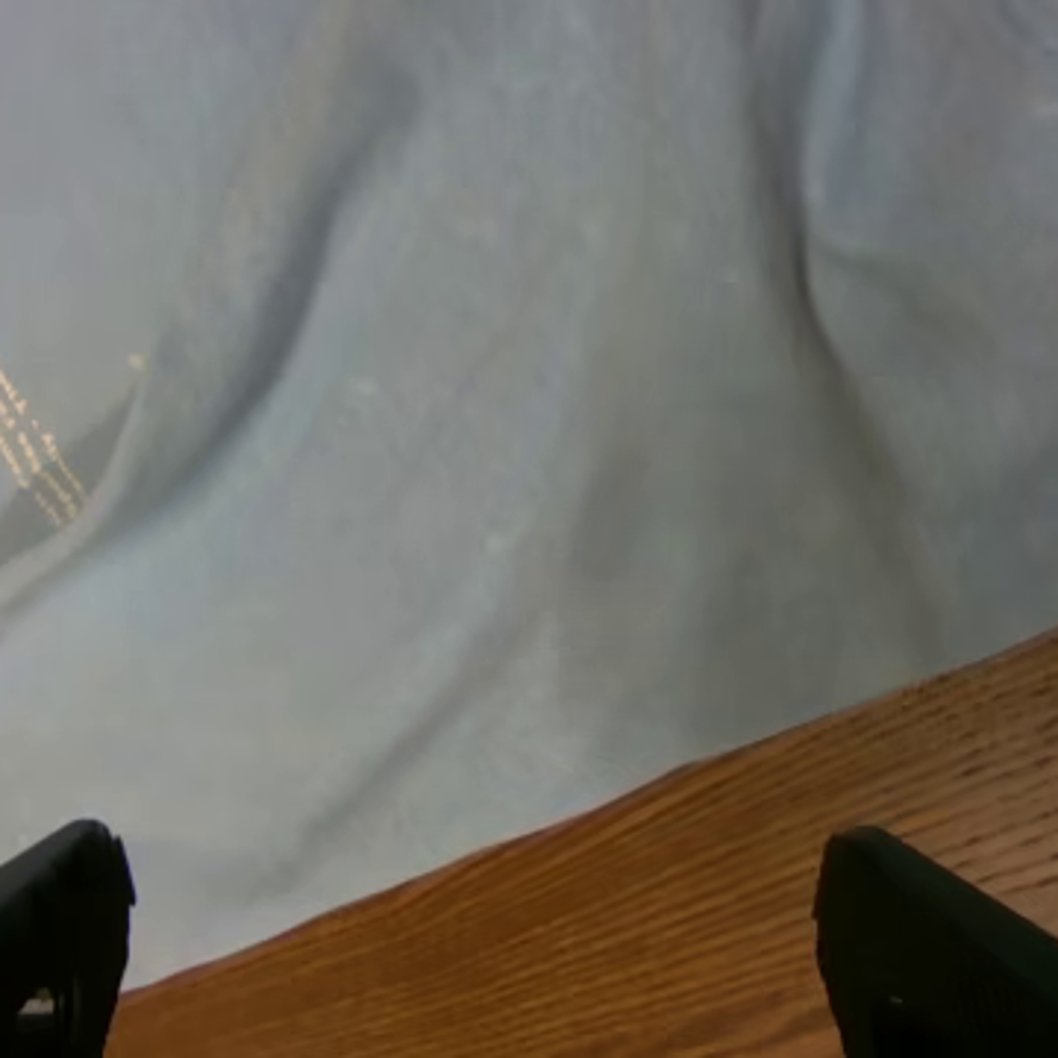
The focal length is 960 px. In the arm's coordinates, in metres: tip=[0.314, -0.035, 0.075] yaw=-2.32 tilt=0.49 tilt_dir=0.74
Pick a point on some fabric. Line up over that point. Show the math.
Fabric: at (339, 415)
Going straight down, the gripper lands at: (708, 561)
Gap right in the picture ≈ -0.078 m
Gap up in the picture ≈ 0.015 m
Picture right, in the arm's axes = (cos(yaw), sin(yaw)) = (cos(-2.32), sin(-2.32)) = (-0.681, -0.732)
Picture up, in the arm's axes = (-sin(yaw), cos(yaw)) = (0.732, -0.681)
Move = gap right * picture right + gap up * picture up = -0.078 * (-0.681, -0.732) + 0.015 * (0.732, -0.681) = (0.064, 0.047) m
Target = tip + move = (0.314, -0.035) + (0.064, 0.047) = (0.378, 0.012) m
Distance to move = sqrt(0.064^2 + 0.047^2) = 0.079 m
Lined up before moving (within 0.02 m)? 0.079 >= 0.02, so no
